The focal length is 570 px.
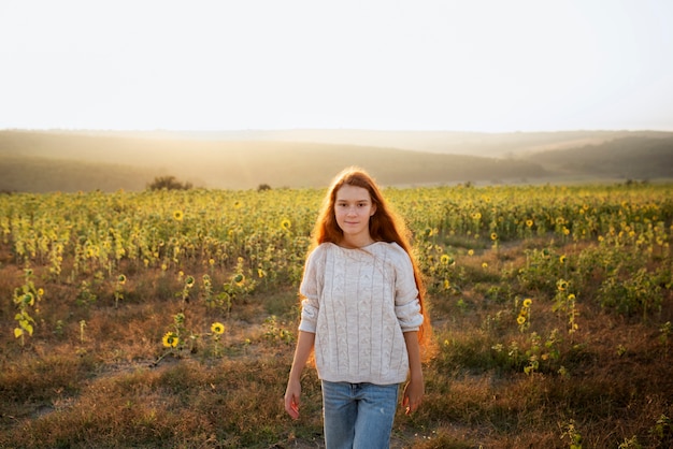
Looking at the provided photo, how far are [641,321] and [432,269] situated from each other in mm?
2809

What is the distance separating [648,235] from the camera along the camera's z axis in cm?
1082

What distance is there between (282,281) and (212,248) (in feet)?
8.64

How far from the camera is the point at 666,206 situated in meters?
17.6

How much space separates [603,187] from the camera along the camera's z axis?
90.8 ft

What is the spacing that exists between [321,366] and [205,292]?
17.6ft

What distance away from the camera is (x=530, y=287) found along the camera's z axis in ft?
28.3

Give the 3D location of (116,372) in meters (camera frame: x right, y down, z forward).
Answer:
(-2.16, 1.45, 5.64)

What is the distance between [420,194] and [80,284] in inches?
574

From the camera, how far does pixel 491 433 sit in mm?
4406

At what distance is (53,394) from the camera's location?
16.8ft

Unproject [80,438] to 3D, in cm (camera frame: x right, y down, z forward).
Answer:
(-191, 160, 429)

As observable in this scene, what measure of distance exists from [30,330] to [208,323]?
6.45 feet

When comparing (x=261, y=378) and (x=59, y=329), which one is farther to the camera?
(x=59, y=329)

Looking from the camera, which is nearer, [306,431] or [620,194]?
[306,431]

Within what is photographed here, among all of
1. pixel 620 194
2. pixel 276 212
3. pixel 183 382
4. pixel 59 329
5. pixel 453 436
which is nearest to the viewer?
pixel 453 436

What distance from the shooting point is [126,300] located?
26.8 feet

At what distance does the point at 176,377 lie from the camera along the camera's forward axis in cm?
530

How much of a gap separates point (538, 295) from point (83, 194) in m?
18.0

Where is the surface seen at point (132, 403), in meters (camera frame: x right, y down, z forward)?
(-1.68, 1.48, 4.73)

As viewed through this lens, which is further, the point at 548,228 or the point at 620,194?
the point at 620,194

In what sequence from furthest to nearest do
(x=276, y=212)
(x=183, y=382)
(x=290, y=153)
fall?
(x=290, y=153)
(x=276, y=212)
(x=183, y=382)

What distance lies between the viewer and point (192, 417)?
14.8ft
